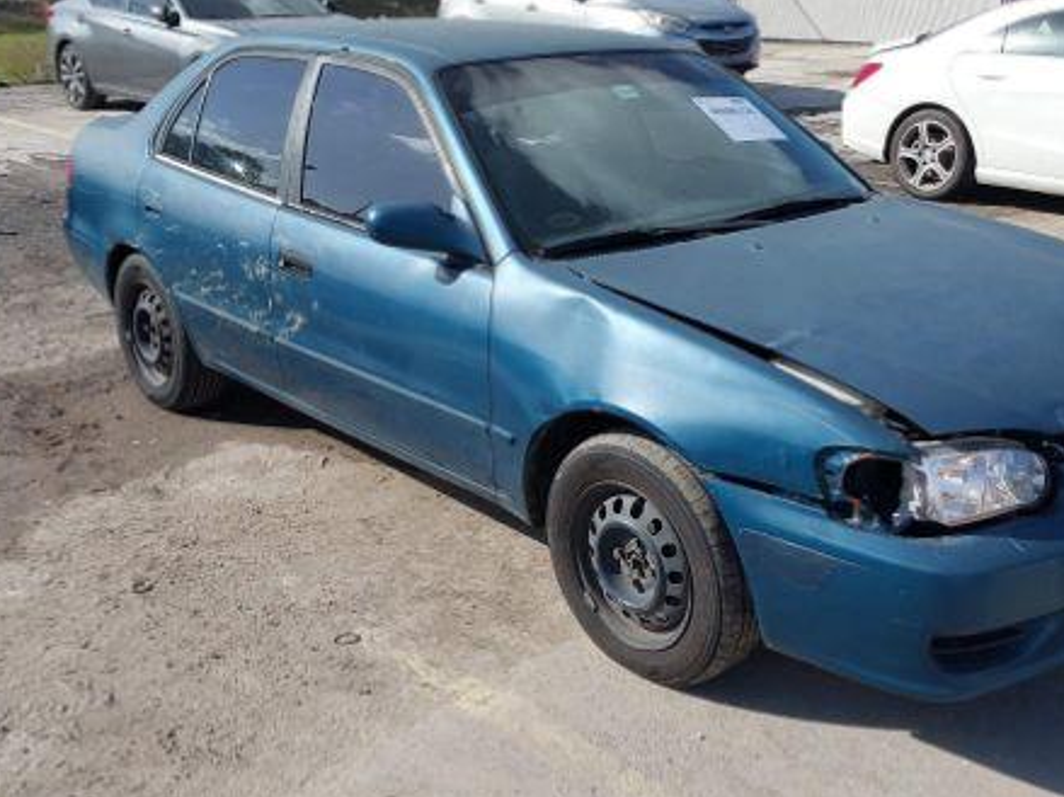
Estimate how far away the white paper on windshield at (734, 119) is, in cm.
447.7
